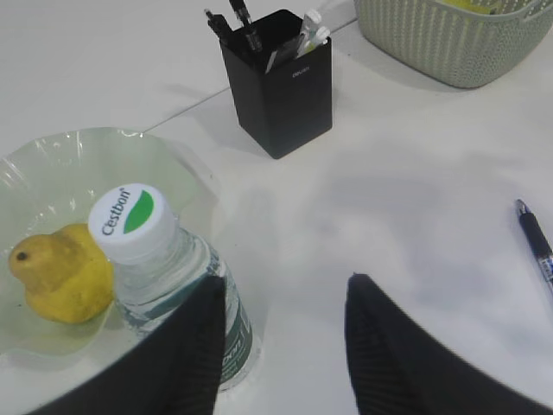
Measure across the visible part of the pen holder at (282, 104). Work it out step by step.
True size ≈ 10.2 cm
Edge pixels: (232, 95), (331, 71)
Size in the image = sqrt((331 - 232)^2 + (95 - 71)^2) = 102 px
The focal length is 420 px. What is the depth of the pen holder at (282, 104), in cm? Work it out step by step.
Depth = focal length * true size / size in the image = 420 * 10.2 / 102 = 42.0 cm
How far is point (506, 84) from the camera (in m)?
0.459
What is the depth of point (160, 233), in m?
0.176
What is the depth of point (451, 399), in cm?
6.4
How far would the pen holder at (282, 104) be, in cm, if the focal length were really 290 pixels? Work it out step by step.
Depth = focal length * true size / size in the image = 290 * 10.2 / 102 = 29.0 cm
